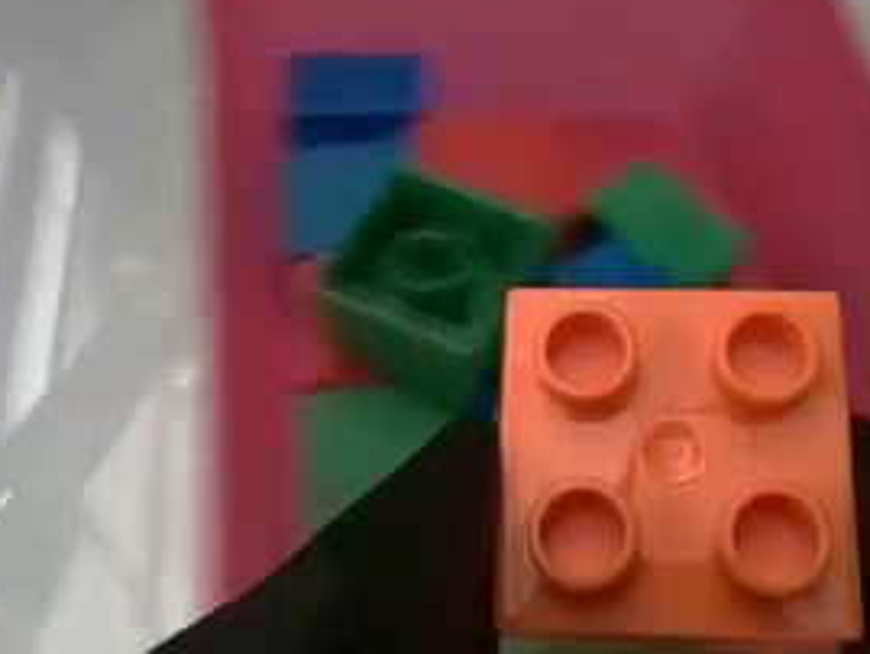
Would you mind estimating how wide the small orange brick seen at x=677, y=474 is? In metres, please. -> 0.030 metres
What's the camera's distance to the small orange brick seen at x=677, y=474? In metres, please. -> 0.094 metres
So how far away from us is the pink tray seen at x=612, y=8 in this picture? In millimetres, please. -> 264 millimetres
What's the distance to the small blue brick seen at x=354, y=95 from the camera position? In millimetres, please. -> 236 millimetres
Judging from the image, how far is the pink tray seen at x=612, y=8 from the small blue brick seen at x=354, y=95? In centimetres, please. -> 7.2 centimetres
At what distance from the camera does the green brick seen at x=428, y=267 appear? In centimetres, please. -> 19.9 centimetres
